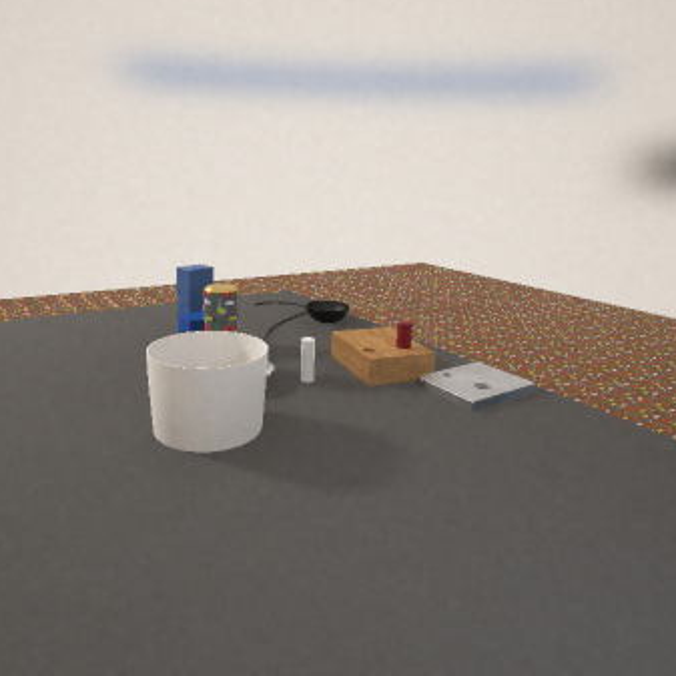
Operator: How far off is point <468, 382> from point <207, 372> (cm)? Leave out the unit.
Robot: 41.7
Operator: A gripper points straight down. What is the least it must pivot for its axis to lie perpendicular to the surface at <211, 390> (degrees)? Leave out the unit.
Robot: 87
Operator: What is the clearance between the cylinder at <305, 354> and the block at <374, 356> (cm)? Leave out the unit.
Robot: 7.2
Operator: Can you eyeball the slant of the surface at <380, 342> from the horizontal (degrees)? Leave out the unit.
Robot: 1
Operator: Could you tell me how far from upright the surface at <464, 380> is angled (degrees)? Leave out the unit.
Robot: 90
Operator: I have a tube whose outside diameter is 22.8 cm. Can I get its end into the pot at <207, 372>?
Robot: no
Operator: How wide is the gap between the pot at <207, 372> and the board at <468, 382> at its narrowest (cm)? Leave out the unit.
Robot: 26.0
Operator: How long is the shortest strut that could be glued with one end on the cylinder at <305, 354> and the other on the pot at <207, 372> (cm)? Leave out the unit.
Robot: 12.1
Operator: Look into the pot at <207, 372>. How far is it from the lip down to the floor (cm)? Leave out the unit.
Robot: 9.7
